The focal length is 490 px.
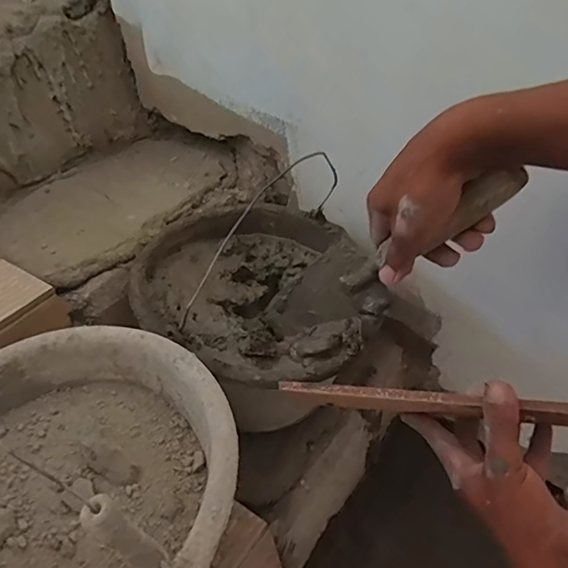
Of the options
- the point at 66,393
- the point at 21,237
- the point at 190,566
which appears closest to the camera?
the point at 190,566

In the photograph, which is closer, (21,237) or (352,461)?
(21,237)

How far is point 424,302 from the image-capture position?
26.23 inches

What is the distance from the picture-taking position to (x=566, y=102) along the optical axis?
0.29 m

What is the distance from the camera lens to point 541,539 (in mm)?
330

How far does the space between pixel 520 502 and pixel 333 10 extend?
489mm

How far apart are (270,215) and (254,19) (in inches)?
9.22

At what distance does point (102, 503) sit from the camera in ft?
0.82

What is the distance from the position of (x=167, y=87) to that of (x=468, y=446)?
0.63m

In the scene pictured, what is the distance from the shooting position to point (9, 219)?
66.0cm

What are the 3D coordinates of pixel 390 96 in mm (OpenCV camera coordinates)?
(120, -210, 552)

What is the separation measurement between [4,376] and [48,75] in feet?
1.53

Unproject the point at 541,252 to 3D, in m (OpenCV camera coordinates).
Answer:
(0.284, -0.035, 0.542)

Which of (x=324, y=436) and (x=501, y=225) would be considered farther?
(x=324, y=436)

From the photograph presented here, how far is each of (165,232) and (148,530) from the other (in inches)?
14.04

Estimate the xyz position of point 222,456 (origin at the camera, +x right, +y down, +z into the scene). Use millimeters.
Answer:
(-45, 124, 355)

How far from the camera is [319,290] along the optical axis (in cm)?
52.6

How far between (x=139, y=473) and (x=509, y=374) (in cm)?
48.6

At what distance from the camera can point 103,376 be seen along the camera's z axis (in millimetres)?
476

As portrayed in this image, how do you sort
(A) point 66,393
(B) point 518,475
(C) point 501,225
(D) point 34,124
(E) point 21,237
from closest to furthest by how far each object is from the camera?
1. (B) point 518,475
2. (A) point 66,393
3. (C) point 501,225
4. (E) point 21,237
5. (D) point 34,124

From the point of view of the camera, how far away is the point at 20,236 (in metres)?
0.63

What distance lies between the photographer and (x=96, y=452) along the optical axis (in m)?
0.38
